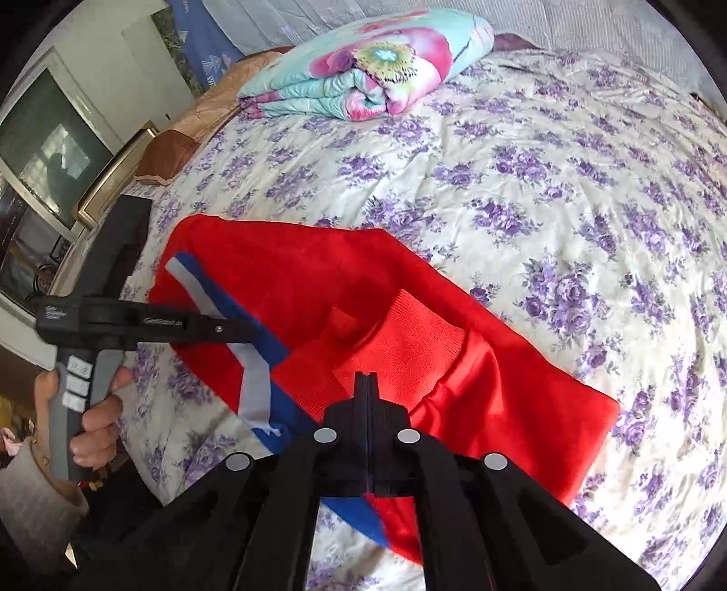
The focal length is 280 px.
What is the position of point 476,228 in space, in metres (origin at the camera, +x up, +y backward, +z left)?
(0.071, -0.224, -0.097)

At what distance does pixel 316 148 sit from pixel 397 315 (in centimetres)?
29.1

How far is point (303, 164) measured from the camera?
32.5 centimetres

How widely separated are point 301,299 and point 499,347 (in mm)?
154

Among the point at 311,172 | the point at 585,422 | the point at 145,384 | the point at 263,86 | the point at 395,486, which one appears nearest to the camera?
the point at 395,486

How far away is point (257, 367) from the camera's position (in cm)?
21.2

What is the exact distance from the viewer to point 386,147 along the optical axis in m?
0.294

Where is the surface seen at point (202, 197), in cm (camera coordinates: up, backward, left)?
(18.1, -37.3, 26.4)

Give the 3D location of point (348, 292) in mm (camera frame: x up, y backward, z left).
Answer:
(13, -218, 13)

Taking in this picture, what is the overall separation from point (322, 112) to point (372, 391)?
1.480ft

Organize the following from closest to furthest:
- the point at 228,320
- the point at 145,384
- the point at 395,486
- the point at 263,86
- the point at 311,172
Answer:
1. the point at 395,486
2. the point at 228,320
3. the point at 145,384
4. the point at 311,172
5. the point at 263,86

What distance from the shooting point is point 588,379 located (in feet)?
0.476

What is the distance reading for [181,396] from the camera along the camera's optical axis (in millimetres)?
212

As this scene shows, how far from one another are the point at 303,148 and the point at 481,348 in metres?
0.351

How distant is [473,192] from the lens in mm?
242

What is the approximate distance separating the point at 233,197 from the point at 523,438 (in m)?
0.420

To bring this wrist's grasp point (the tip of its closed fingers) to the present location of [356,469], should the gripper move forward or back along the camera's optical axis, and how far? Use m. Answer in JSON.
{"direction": "back", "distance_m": 0.060}

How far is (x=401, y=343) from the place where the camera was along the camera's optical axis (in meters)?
0.165

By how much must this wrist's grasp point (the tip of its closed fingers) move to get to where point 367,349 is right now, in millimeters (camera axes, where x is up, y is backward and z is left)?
(13, -36, 0)

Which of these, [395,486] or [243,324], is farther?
[243,324]

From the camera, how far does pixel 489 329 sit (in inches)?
6.87

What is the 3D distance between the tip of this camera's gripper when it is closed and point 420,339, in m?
0.052

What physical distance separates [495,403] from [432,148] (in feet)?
0.923

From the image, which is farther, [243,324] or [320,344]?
[243,324]

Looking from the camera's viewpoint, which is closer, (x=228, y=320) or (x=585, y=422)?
(x=585, y=422)

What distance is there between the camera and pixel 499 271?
7.98 inches

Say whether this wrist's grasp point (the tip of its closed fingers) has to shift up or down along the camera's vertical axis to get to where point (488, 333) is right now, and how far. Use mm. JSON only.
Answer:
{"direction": "up", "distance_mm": 21}
